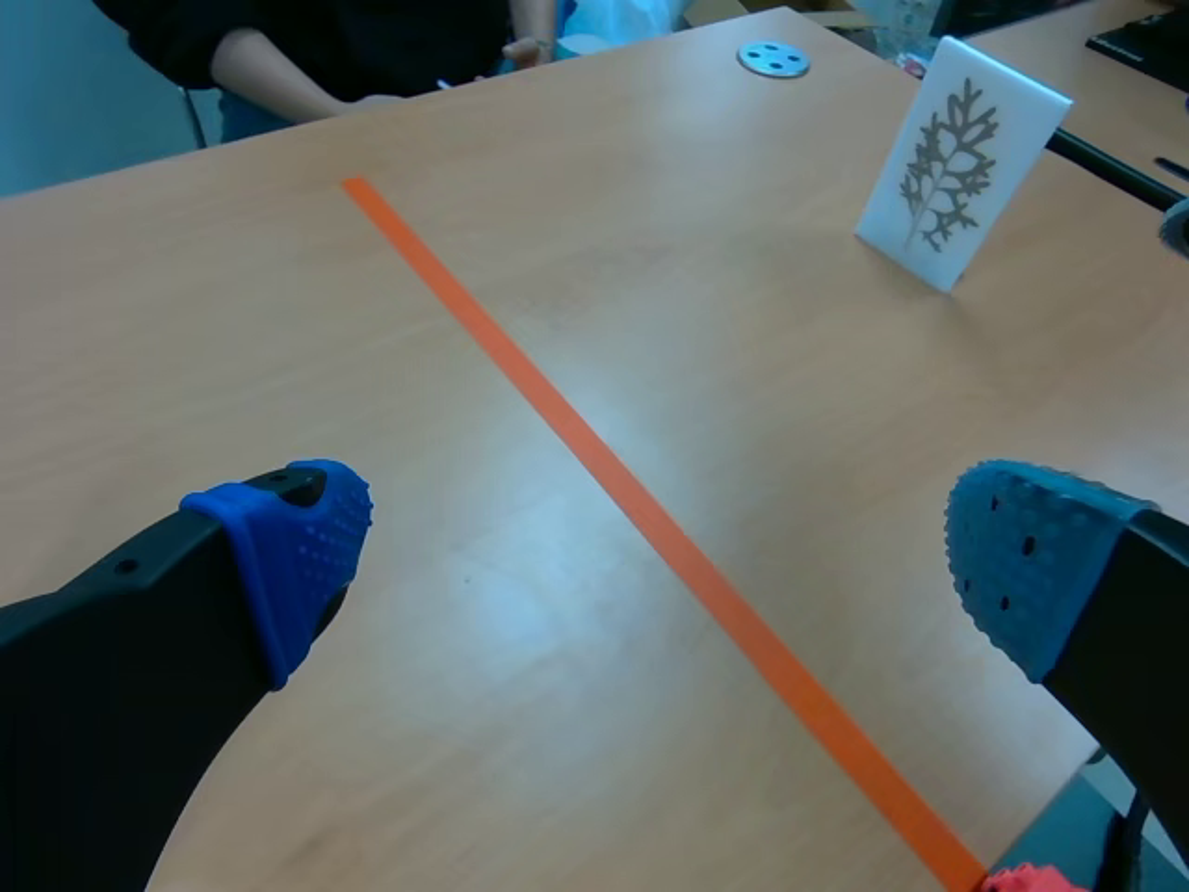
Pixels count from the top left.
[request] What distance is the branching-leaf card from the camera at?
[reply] 496 millimeters
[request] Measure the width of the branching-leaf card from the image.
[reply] 90 millimeters
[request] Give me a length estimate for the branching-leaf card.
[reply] 146 millimeters
